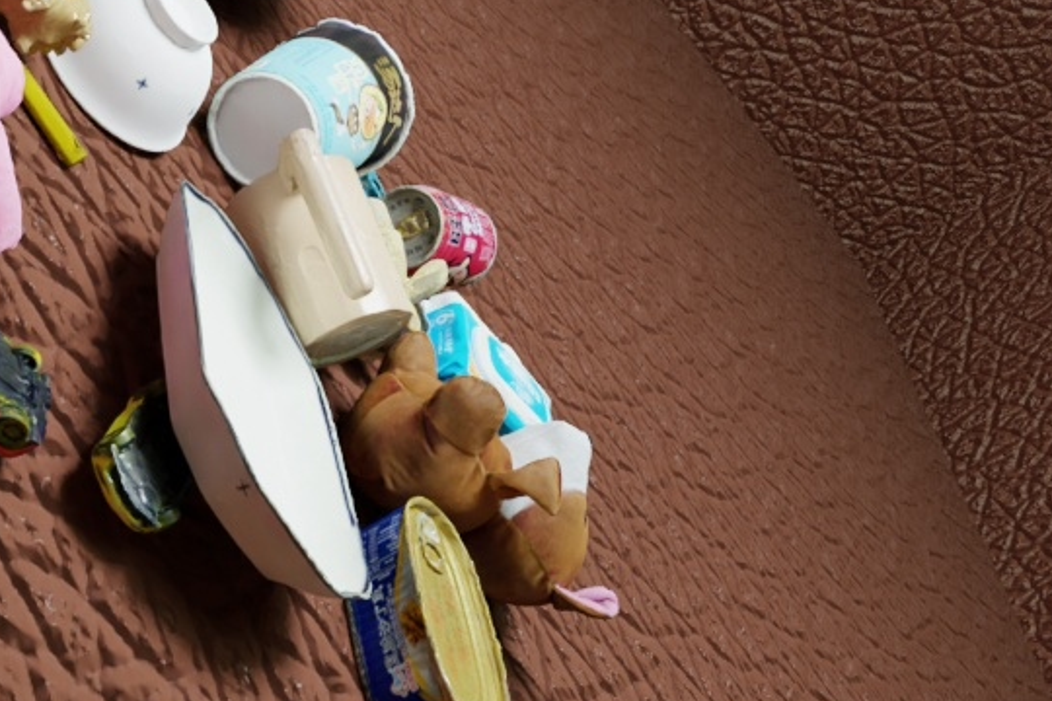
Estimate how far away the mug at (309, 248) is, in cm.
104.6
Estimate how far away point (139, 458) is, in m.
0.80
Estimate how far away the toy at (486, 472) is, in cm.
106.4
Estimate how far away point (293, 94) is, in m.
1.10
